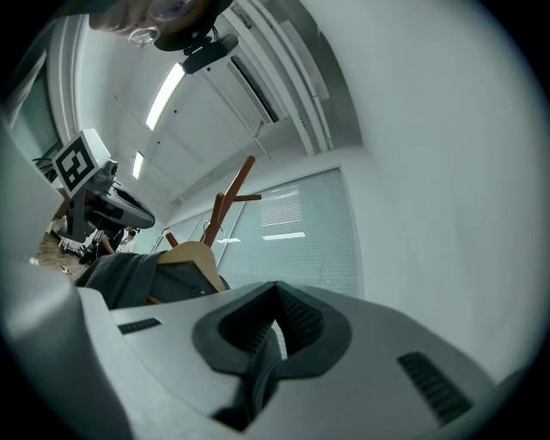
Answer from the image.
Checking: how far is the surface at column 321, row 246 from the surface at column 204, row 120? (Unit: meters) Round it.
It comes to 2.49m.
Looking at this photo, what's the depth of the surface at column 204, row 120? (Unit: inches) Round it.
That's 66in.
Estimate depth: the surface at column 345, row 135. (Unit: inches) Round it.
It's roughly 50in from the lens.
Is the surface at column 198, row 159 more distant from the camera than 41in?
Yes
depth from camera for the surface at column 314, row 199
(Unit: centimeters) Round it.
It's about 94cm away.
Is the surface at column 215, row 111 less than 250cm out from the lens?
Yes
